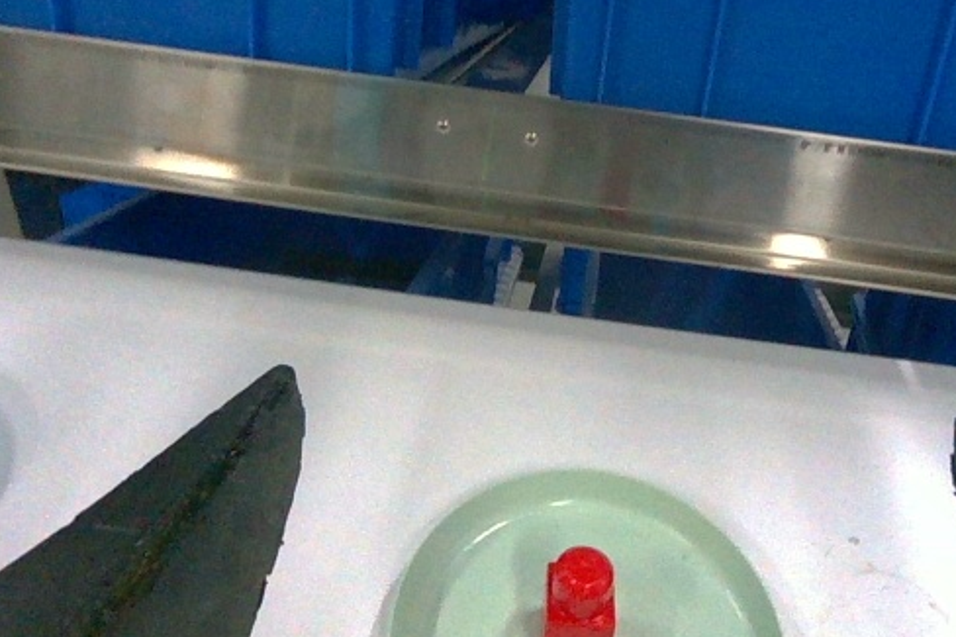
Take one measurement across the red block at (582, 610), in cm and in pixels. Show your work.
Actual span ≈ 3.0 cm
Endpoints: (546, 607), (614, 613)
Span in pixels = √((614 - 546)² + (613 - 607)²) = 68 px
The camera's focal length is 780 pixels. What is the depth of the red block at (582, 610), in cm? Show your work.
Distance from the camera = focal length · actual span / span in pixels = 780 · 3.0 / 68 = 34.4 cm
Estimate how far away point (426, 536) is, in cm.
41.4
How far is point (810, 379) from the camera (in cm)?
55.7
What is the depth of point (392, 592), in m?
0.384
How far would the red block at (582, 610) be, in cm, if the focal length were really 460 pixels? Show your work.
Distance from the camera = focal length · actual span / span in pixels = 460 · 3.0 / 68 = 20.3 cm
